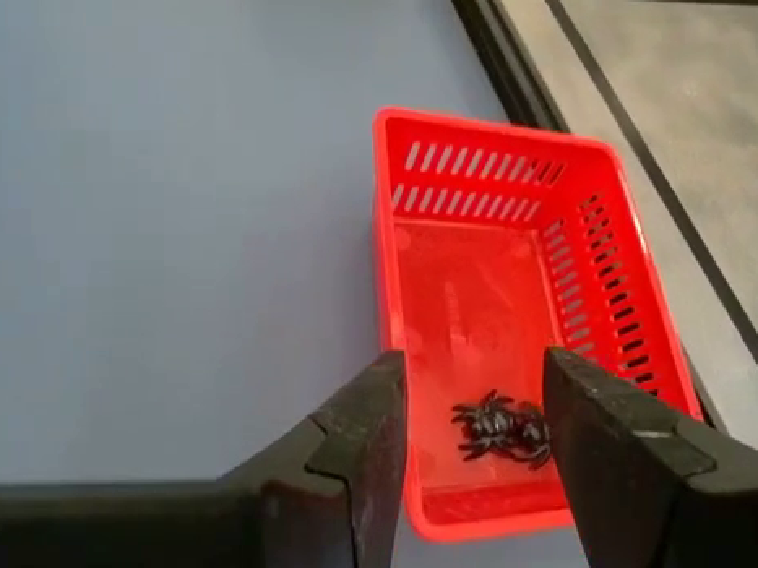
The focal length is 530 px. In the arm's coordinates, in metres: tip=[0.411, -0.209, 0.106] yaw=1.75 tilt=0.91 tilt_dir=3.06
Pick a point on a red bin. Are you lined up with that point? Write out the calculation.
Red bin: pixel (617, 292)
Where the gripper would land if lowered vertically: (361, 472)
Error right in the image ≈ 0.098 m
Error up in the image ≈ 0.074 m
Image right, in the arm's axes = (cos(yaw), sin(yaw)) = (cos(1.75), sin(1.75)) = (-0.178, 0.984)
Image up, in the arm's axes = (-sin(yaw), cos(yaw)) = (-0.984, -0.178)
Move = error right × image right + error up × image up = 0.098 × (-0.178, 0.984) + 0.074 × (-0.984, -0.178) = (-0.090, 0.083) m
New position = tip + move = (0.411, -0.209) + (-0.090, 0.083) = (0.321, -0.126) m
Length of the move = √((-0.090)² + 0.083²) = 0.122 m
Lined up (within 0.02 m)? 0.122 ≥ 0.02, so no
